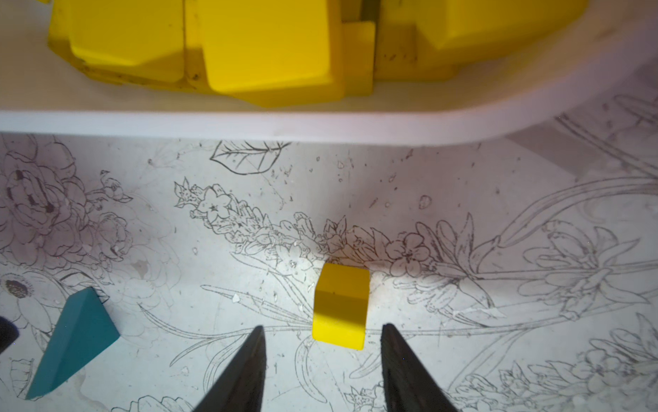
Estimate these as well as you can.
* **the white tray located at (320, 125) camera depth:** 1.9 inches
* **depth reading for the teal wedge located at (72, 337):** 5.9 inches
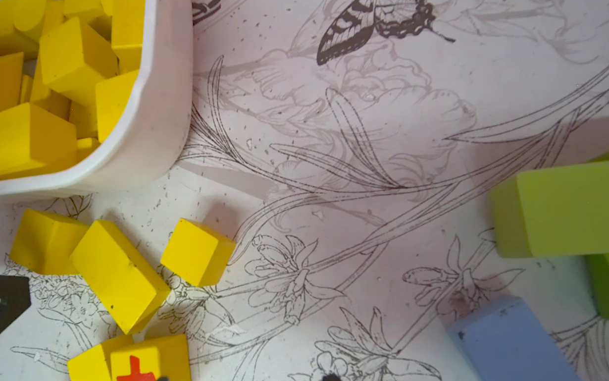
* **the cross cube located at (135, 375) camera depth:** 5.8 inches
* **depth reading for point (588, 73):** 6.9 inches
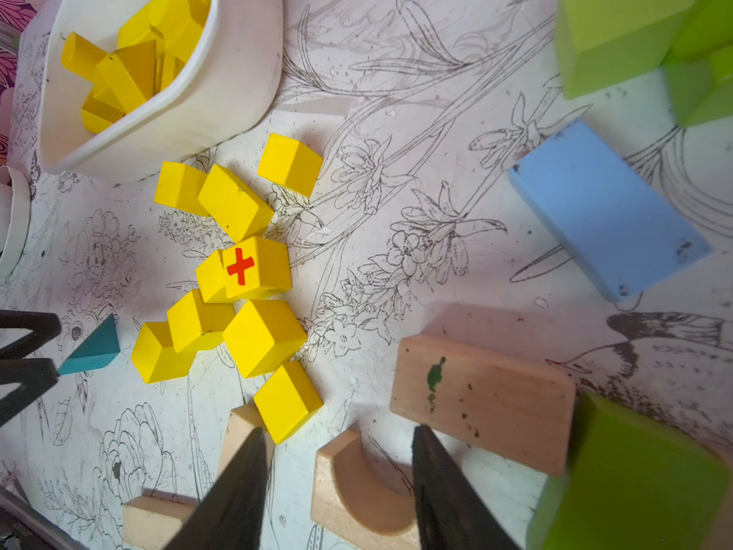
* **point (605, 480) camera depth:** 4.0 inches
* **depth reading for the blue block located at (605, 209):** 4.7 inches
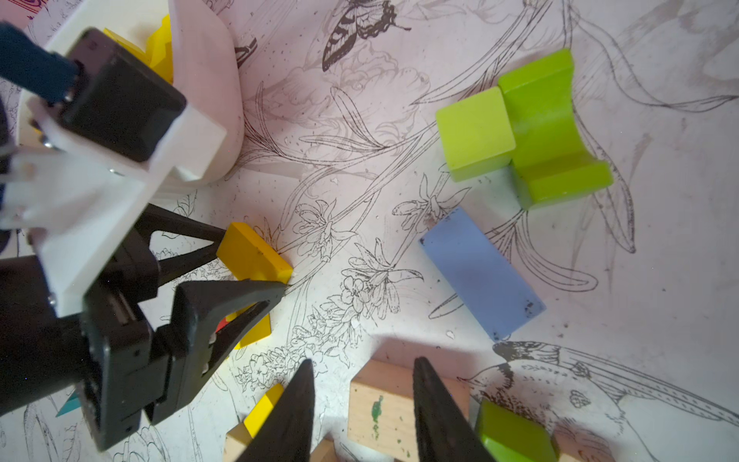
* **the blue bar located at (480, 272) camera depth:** 5.2 inches
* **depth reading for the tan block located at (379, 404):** 5.3 inches
